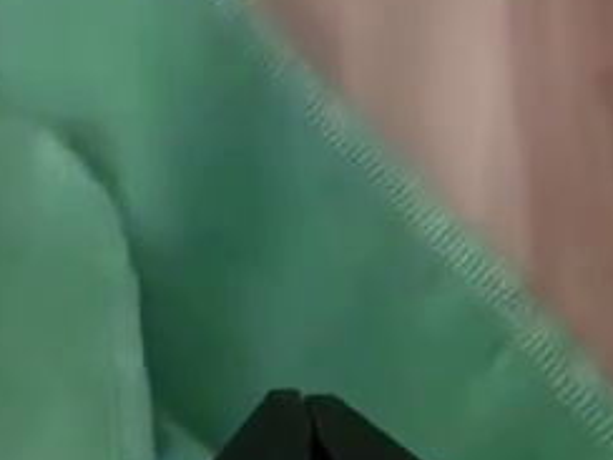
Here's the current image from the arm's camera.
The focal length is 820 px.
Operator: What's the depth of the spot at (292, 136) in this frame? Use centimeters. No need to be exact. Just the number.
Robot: 14
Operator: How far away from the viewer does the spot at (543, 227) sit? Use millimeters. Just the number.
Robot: 139
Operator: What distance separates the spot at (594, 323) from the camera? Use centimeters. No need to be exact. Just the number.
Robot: 13
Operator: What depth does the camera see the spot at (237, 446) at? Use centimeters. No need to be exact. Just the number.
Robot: 9
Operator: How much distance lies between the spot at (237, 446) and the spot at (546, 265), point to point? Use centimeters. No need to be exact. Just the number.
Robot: 7
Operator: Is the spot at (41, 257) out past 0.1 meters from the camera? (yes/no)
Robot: Yes.
